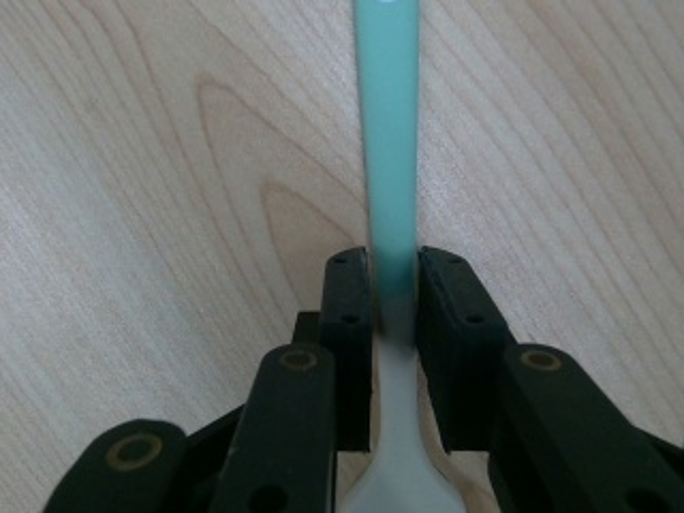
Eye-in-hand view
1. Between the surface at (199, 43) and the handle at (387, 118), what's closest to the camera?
The handle at (387, 118).
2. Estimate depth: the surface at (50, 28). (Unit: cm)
11.0 cm.
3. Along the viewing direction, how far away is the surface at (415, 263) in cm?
9.4 cm.
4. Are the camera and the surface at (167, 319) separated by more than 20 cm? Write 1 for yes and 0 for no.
0
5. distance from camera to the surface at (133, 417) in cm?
11.8 cm.
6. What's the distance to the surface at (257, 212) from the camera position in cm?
11.3 cm.
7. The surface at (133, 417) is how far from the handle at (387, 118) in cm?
9.5 cm.
